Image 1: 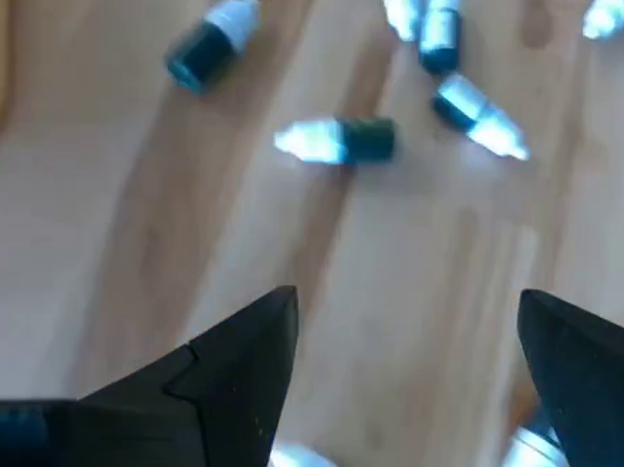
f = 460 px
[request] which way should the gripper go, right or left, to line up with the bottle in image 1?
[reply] left
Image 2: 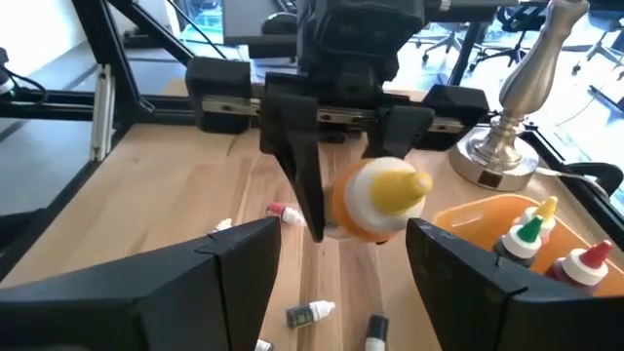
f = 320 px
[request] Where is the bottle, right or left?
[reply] right
